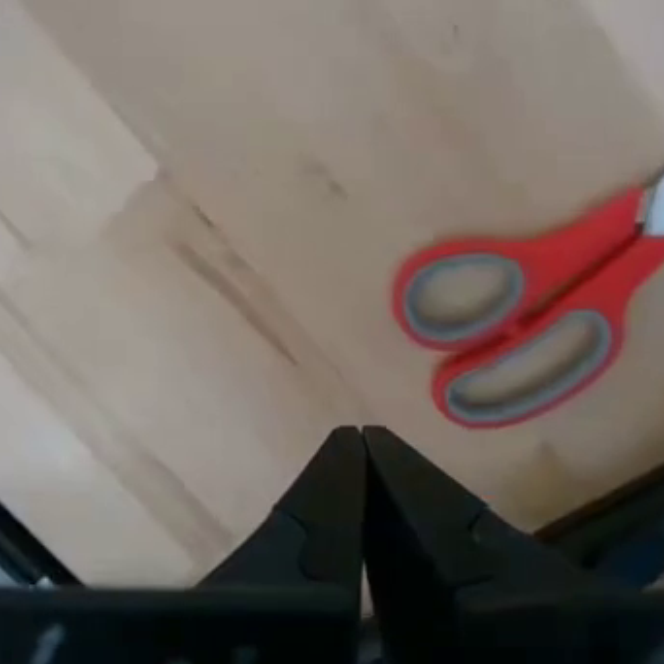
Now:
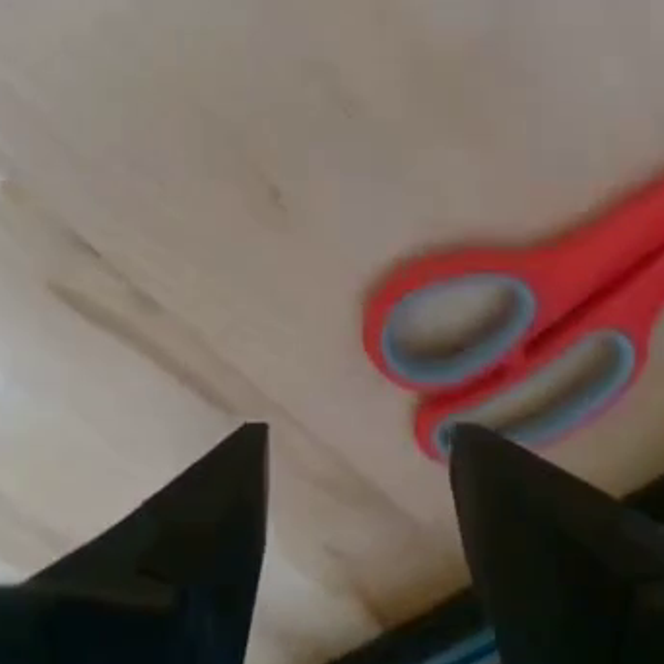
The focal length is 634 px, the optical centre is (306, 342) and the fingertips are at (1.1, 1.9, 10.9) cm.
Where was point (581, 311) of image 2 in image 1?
[566, 292]
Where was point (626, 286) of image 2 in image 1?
[600, 273]
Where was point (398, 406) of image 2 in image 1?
[421, 363]
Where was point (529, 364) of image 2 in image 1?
[524, 333]
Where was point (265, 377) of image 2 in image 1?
[315, 327]
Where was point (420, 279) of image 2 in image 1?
[435, 259]
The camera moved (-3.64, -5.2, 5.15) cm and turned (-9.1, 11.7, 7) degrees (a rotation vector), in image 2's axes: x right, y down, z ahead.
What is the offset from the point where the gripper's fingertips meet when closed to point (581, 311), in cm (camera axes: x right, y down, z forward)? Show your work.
Same point in image 1: (566, 292)
Lens distortion: small
With the camera's turn undone = (566, 292) rotated by (9.1, -11.7, -7) degrees = (416, 171)
Shift in x = 416 - 581 = -165 px
Pixels from centre = 416 - 306 = 110 px
Depth = (focal length * move right - pixels from centre * move ahead) / shift = (634 * (-3.64) - 110 * 5.15) / (-165) = (-2307.76 - 566.5) / (-165) = -2874.26 / (-165) = 17.4 cm
Right of the camera = (x - centre x) * depth / focal length = (581 - 306) * 17.4 / 634 = 7.5 cm
Down from the camera = (y - centre y) * depth / focal length = (311 - 342) * 17.4 / 634 = -0.9 cm
From the fingertips = (right, down, depth) - fingertips = (7.5, -0.9, 17.4) - (1.1, 1.9, 10.9) = (6.4, -2.8, 6.5) cm
Between the fingers? no
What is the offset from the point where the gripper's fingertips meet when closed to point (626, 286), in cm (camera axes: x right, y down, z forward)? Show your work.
Same point in image 1: (600, 273)
Lens distortion: small
With the camera's turn undone = (600, 273) rotated by (9.1, -11.7, -7) degrees = (446, 150)
Shift in x = 446 - 626 = -180 px
Pixels from centre = 446 - 306 = 140 px
Depth = (focal length * move right - pixels from centre * move ahead) / shift = (634 * (-3.64) - 140 * 5.15) / (-180) = (-2307.76 - 721) / (-180) = -3028.76 / (-180) = 16.8 cm
Right of the camera = (x - centre x) * depth / focal length = (626 - 306) * 16.8 / 634 = 8.5 cm
Down from the camera = (y - centre y) * depth / focal length = (286 - 342) * 16.8 / 634 = -1.5 cm
From the fingertips = (right, down, depth) - fingertips = (8.5, -1.5, 16.8) - (1.1, 1.9, 10.9) = (7.4, -3.4, 5.9) cm
Between the fingers? no
